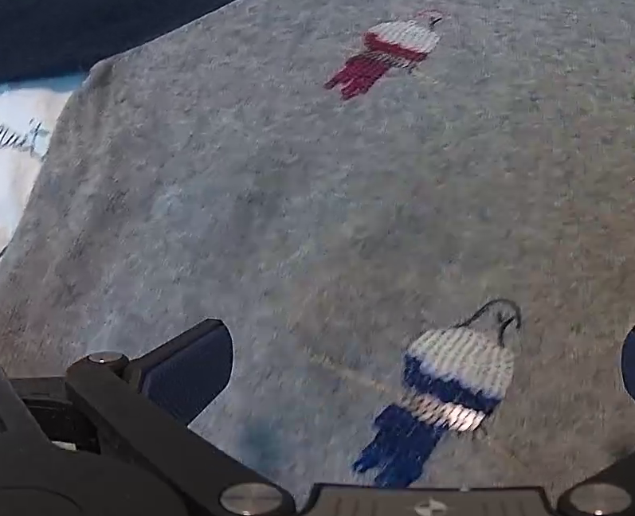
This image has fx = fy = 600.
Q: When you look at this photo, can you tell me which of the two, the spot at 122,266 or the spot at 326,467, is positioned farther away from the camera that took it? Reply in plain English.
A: Looking at the spot at 122,266 and the spot at 326,467, the one further back is the spot at 122,266.
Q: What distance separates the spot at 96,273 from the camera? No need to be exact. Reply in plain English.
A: The distance between the lens and the spot at 96,273 is 0.24 m.
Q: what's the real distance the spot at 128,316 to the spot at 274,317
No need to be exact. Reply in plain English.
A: distance from the spot at 128,316 to the spot at 274,317 is roughly 0.06 m
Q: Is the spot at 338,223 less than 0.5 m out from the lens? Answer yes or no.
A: yes
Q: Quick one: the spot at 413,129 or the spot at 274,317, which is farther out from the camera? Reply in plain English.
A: In this photo, of the spot at 274,317 and the spot at 413,129, the more distant one is the spot at 413,129.
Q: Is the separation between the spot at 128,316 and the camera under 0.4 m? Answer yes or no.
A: yes
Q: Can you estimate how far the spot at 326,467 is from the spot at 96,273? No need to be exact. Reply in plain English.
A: distance from the spot at 96,273 to the spot at 326,467 is roughly 0.12 m
